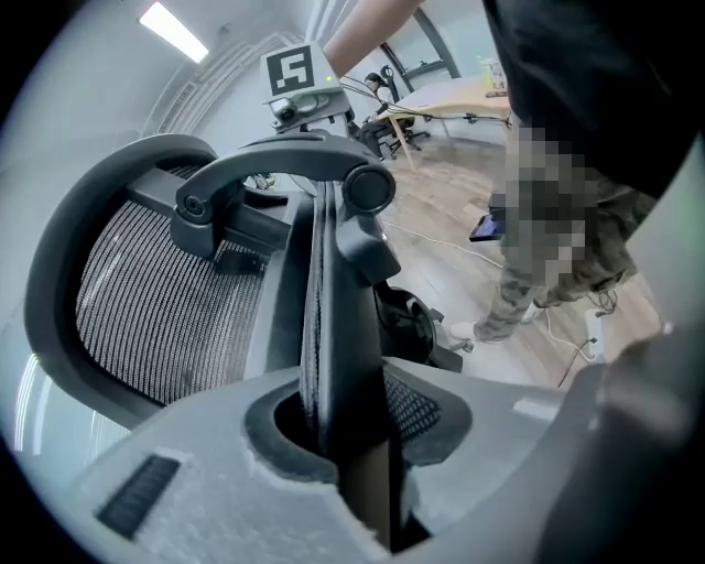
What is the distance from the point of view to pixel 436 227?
4.049 ft

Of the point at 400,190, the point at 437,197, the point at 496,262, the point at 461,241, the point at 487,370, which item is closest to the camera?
the point at 487,370

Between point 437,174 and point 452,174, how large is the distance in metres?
0.162

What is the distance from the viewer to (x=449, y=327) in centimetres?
89.5

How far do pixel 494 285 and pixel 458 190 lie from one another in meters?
0.949

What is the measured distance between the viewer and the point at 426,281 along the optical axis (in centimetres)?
110.9

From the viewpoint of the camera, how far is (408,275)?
1.219m

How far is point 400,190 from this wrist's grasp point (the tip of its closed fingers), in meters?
2.026

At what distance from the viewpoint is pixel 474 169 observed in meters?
1.209

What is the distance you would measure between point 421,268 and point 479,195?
82.0cm

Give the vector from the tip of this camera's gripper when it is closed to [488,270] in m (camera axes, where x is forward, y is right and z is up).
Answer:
(0.760, 0.839, 0.116)

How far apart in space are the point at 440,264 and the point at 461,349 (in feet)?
1.903

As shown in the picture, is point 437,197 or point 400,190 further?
point 400,190

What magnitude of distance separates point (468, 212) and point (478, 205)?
0.103 meters

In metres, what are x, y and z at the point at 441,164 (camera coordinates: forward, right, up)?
(1.502, 0.981, 1.290)

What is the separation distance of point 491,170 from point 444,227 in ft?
2.642

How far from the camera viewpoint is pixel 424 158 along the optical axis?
1.726m

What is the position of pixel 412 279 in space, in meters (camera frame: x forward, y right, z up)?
(1.183, 0.439, 0.008)

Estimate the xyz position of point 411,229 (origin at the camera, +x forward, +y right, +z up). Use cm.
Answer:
(138.7, 51.6, 44.8)

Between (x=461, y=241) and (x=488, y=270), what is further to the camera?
(x=461, y=241)

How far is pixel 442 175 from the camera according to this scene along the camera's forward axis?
142.6 cm

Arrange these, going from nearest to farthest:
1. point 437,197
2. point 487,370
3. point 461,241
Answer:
point 487,370
point 461,241
point 437,197

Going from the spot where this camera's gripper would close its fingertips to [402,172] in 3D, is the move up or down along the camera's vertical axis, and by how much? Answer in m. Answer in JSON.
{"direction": "up", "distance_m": 1.436}

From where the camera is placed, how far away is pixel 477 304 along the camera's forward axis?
84.4 centimetres

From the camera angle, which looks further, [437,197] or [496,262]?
[437,197]

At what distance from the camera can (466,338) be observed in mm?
794
